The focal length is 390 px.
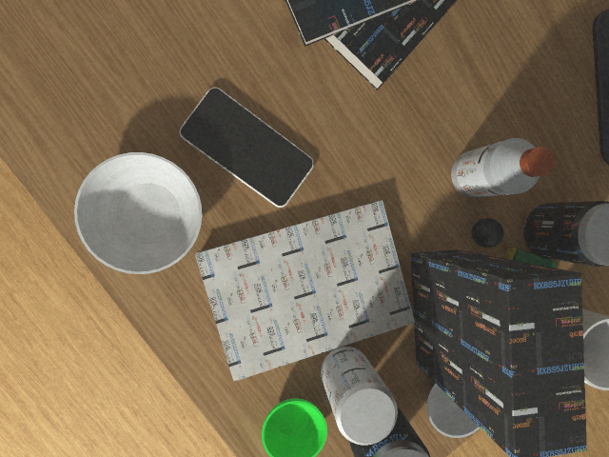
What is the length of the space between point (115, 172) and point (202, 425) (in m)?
1.02

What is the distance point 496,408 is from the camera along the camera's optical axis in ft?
1.12

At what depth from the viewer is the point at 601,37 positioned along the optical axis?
0.53 metres

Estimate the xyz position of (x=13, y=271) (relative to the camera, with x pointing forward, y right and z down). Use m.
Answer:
(1.159, -0.843, 0.125)

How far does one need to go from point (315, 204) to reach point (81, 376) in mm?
1070

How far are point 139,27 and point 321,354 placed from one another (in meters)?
0.47

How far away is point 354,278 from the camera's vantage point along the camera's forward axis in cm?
50.4

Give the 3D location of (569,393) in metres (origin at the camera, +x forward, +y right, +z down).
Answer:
(0.322, 0.222, 0.138)

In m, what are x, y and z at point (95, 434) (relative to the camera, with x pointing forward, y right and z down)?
(1.199, -0.630, 0.622)

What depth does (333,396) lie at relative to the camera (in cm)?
42.8

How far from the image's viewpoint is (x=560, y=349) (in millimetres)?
320

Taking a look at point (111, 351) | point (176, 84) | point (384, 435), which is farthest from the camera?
point (111, 351)

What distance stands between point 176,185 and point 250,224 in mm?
102

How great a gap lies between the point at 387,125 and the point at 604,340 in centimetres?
40.8

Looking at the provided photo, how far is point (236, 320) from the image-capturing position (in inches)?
19.35

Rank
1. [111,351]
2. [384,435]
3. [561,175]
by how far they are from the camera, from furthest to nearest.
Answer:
[111,351]
[561,175]
[384,435]

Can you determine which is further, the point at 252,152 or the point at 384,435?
the point at 252,152

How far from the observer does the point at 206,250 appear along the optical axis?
0.48m

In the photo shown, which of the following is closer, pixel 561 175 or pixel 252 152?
pixel 252 152

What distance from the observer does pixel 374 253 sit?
50.5cm

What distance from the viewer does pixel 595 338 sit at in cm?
52.6

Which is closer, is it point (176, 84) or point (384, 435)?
point (384, 435)

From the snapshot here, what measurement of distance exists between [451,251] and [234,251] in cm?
28.3
